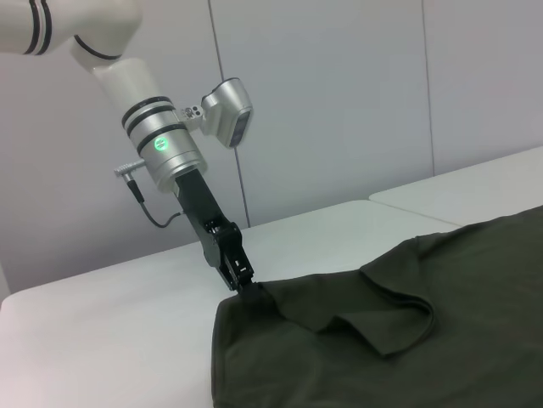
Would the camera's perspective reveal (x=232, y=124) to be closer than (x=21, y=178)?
Yes

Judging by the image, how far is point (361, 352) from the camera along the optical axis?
45.0 centimetres

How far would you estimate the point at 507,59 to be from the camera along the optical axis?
3.459 ft

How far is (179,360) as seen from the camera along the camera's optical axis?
493 millimetres

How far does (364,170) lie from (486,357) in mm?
616

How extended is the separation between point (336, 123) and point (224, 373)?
60.7cm

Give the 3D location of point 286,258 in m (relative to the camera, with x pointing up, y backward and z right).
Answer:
(-0.075, -0.715, 0.013)

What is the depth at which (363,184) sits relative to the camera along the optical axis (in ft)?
3.310

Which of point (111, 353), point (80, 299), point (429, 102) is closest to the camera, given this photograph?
point (111, 353)

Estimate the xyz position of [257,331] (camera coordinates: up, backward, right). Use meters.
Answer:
(-0.127, -0.519, -0.019)

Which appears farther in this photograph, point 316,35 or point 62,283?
point 316,35

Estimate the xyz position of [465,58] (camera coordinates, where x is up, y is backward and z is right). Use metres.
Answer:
(0.289, -1.021, 0.371)

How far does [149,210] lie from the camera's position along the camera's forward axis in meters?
0.879

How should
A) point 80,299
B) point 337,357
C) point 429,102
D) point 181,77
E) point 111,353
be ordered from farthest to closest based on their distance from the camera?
point 429,102, point 181,77, point 80,299, point 111,353, point 337,357

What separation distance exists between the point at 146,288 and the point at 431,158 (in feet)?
2.100

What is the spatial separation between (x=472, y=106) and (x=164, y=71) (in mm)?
618

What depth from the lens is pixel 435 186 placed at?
0.962 m

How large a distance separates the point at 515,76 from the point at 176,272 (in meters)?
0.804

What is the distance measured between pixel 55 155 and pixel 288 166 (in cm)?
39.3

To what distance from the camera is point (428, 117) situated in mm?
1025

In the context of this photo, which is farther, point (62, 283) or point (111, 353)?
point (62, 283)

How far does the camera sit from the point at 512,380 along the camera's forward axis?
384 millimetres

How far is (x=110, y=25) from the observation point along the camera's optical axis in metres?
0.527
